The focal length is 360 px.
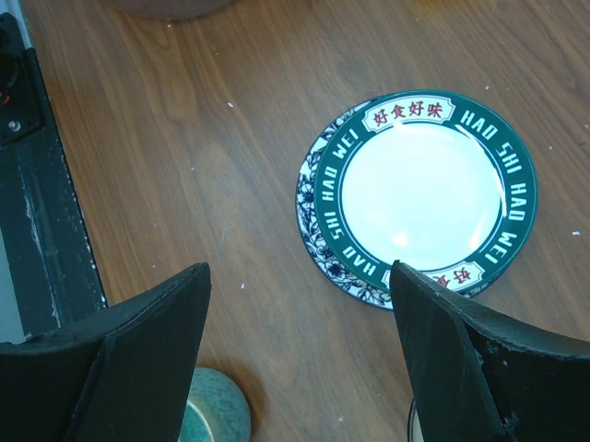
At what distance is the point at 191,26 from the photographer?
45.9 centimetres

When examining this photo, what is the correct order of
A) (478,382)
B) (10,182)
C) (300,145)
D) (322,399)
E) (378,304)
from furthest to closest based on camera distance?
(10,182)
(300,145)
(322,399)
(378,304)
(478,382)

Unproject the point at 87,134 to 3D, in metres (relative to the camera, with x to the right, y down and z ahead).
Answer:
(-0.279, -0.119, 0.465)

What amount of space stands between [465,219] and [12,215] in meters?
0.539

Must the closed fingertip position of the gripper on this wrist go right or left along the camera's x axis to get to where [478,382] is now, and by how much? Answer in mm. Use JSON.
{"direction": "right", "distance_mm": 38}

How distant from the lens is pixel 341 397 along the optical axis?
1.148 ft

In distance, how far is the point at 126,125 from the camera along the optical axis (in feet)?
1.490

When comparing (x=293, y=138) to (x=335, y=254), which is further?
(x=293, y=138)

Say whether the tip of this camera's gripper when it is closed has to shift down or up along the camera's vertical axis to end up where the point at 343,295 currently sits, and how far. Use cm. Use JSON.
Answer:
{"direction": "down", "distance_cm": 5.1}

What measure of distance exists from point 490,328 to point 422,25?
16.15 inches

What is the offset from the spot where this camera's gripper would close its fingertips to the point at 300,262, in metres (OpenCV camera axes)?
(-0.001, 0.020, 0.231)

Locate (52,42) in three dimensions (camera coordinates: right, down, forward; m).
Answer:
(-0.352, -0.259, 0.504)

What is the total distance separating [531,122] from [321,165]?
0.699 ft

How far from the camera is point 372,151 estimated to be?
36.5 centimetres

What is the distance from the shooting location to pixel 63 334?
76 millimetres

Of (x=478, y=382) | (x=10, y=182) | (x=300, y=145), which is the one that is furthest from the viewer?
(x=10, y=182)

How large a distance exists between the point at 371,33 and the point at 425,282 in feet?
1.237

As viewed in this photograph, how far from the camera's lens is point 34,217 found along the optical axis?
454mm

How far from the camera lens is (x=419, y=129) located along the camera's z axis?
35.9 cm

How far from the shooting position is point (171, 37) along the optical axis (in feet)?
1.518

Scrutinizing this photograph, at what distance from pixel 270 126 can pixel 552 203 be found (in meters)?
0.298

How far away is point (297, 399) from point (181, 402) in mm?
272

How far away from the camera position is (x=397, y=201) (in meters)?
0.357

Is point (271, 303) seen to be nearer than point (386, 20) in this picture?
Yes

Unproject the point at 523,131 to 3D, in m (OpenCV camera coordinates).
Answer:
(0.219, -0.095, 0.356)

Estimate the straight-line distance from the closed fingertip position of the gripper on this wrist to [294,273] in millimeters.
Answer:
232

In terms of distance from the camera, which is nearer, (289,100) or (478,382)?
(478,382)
